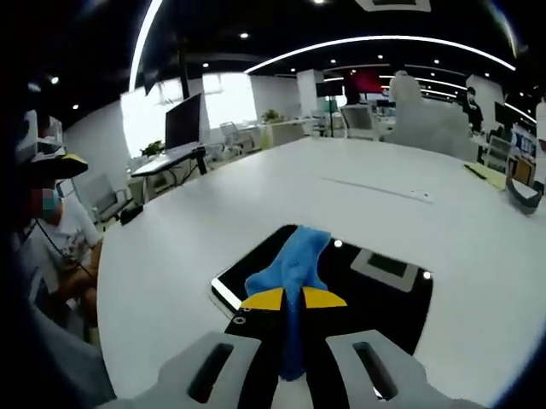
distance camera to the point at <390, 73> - 4.1m
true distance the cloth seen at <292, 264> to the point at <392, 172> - 0.5m
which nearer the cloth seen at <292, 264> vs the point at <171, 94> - the cloth seen at <292, 264>
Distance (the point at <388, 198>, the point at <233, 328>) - 0.4m
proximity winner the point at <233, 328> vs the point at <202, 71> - the point at <233, 328>
